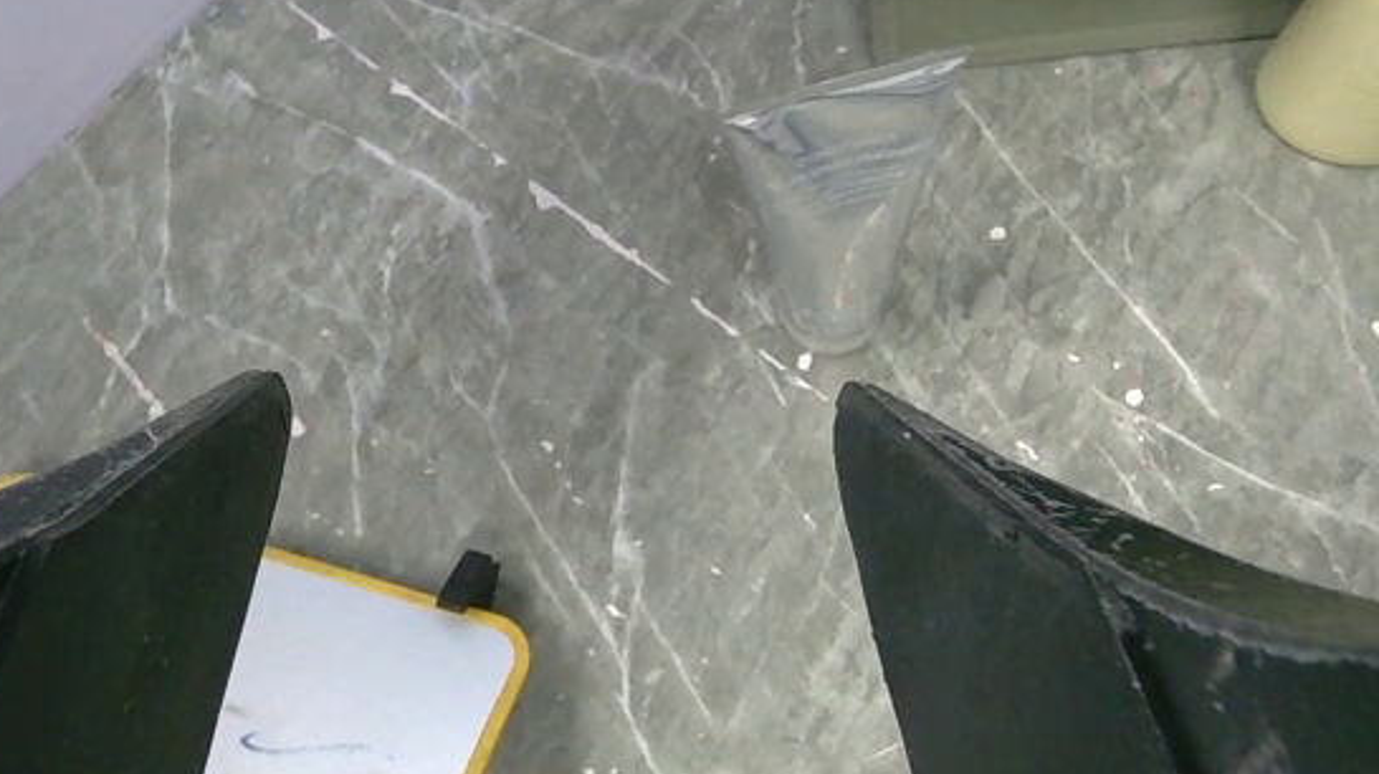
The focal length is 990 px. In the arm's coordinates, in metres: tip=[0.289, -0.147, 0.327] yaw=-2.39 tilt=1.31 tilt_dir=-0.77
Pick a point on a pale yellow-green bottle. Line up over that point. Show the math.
Pale yellow-green bottle: pixel (1319, 72)
Spot straight below the gripper: (727, 619)
Gap right in the image ≈ 0.268 m
Gap up in the image ≈ 0.211 m
Image right, in the arm's axes = (cos(yaw), sin(yaw)) = (cos(-2.39), sin(-2.39)) = (-0.731, -0.683)
Image up, in the arm's axes = (-sin(yaw), cos(yaw)) = (0.683, -0.731)
Move = gap right × image right + gap up × image up = 0.268 × (-0.731, -0.683) + 0.211 × (0.683, -0.731) = (-0.052, -0.337) m
New position = tip + move = (0.289, -0.147) + (-0.052, -0.337) = (0.237, -0.484) m
Distance to move = √((-0.052)² + (-0.337)²) = 0.341 m
Lined up before the move (within 0.02 m)? 0.341 ≥ 0.02, so no
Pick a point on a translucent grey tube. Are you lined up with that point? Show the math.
Translucent grey tube: pixel (836, 155)
Spot straight below the gripper: (727, 619)
Gap right in the image ≈ 0.055 m
Gap up in the image ≈ 0.124 m
Image right, in the arm's axes = (cos(yaw), sin(yaw)) = (cos(-2.39), sin(-2.39)) = (-0.731, -0.683)
Image up, in the arm's axes = (-sin(yaw), cos(yaw)) = (0.683, -0.731)
Move = gap right × image right + gap up × image up = 0.055 × (-0.731, -0.683) + 0.124 × (0.683, -0.731) = (0.044, -0.128) m
New position = tip + move = (0.289, -0.147) + (0.044, -0.128) = (0.333, -0.275) m
Distance to move = √(0.044² + (-0.128)²) = 0.135 m
Lined up (within 0.02 m)? 0.135 ≥ 0.02, so no
